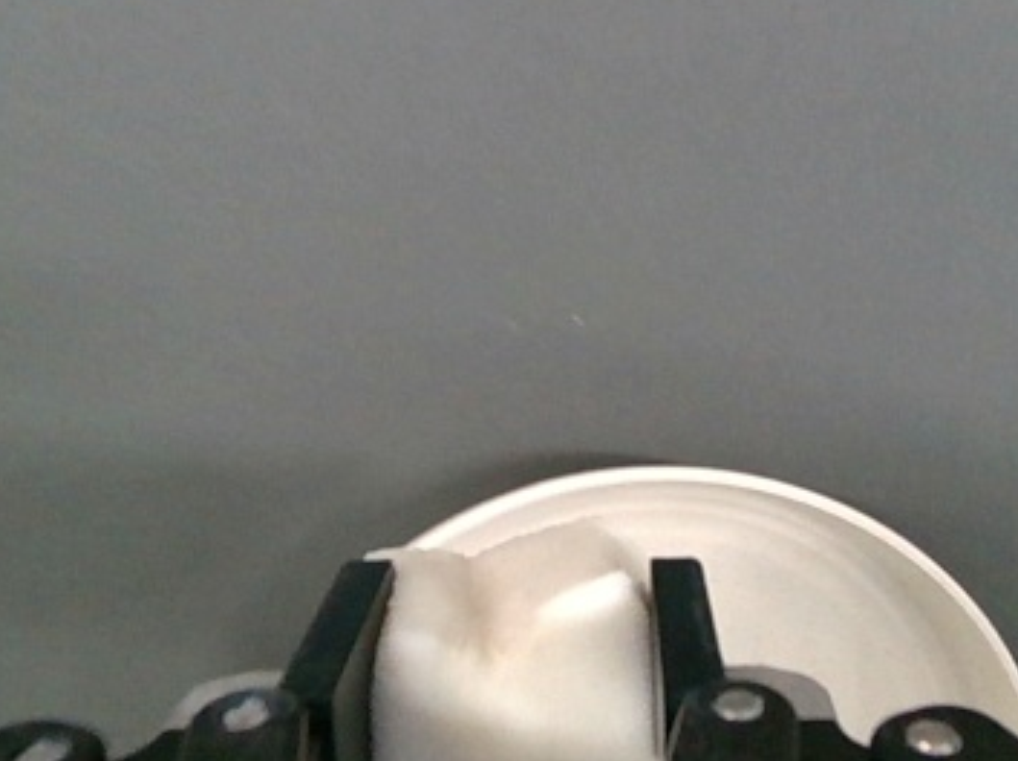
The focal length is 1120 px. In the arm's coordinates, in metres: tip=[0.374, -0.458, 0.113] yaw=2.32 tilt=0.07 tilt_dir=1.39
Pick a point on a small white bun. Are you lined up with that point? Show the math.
Small white bun: at (506, 696)
Where the gripper would land: (524, 671)
Error right in the picture ≈ -0.002 m
Error up in the picture ≈ 0.008 m, ignoring height (the point only appears below the landing spot because of the viewpoint)
Picture right, in the arm's axes = (cos(yaw), sin(yaw)) = (cos(2.32), sin(2.32)) = (-0.681, 0.732)
Picture up, in the arm's axes = (-sin(yaw), cos(yaw)) = (-0.732, -0.681)
Move = error right × picture right + error up × picture up = -0.002 × (-0.681, 0.732) + 0.008 × (-0.732, -0.681) = (-0.004, -0.007) m
New position = tip + move = (0.374, -0.458) + (-0.004, -0.007) = (0.370, -0.465) m
Length of the move = √((-0.004)² + (-0.007)²) = 0.008 m
Lined up (within 0.02 m)? 0.008 < 0.02, so yes
